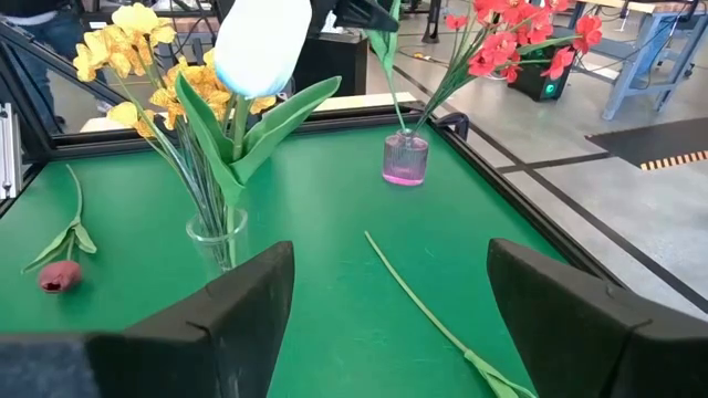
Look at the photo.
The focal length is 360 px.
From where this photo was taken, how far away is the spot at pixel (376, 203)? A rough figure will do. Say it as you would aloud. Twenty-one inches.
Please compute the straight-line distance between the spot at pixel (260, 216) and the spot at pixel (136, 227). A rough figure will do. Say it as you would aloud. Seven inches.
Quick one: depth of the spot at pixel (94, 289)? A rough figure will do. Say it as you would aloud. Sixteen inches.
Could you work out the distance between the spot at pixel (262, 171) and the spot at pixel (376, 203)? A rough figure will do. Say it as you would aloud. Eight inches.
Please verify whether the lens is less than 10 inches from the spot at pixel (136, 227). No.
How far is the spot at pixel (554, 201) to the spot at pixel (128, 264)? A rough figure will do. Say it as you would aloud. Eighty inches.
